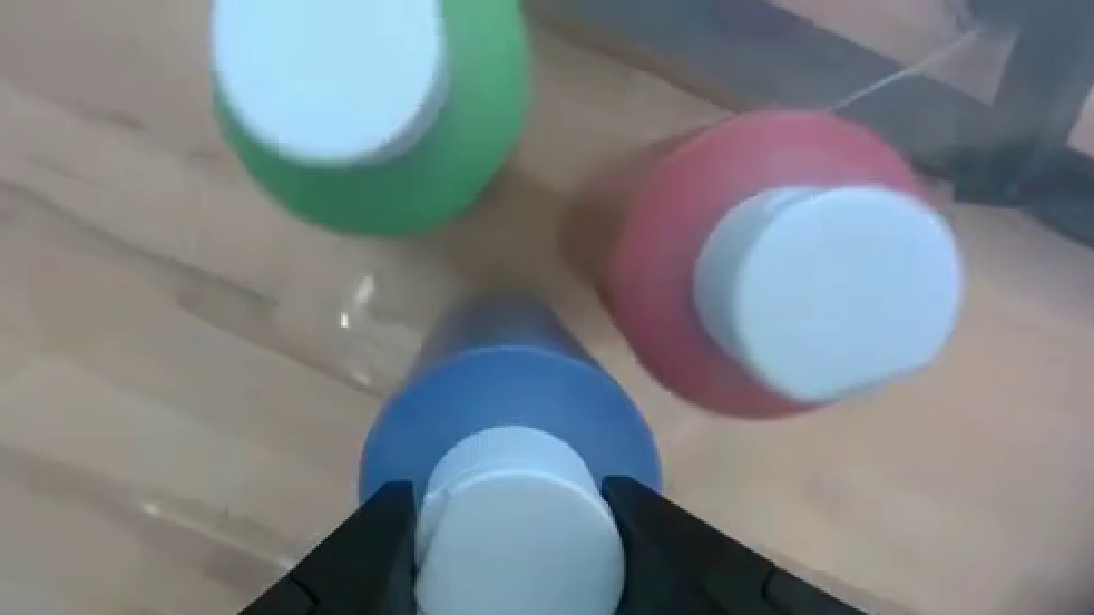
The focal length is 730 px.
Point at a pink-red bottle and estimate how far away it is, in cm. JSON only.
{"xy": [760, 243], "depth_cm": 8.8}
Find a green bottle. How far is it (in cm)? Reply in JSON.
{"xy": [370, 88], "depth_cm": 8.7}
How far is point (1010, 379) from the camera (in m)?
0.25
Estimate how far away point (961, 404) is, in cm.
25.2
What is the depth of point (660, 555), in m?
0.09
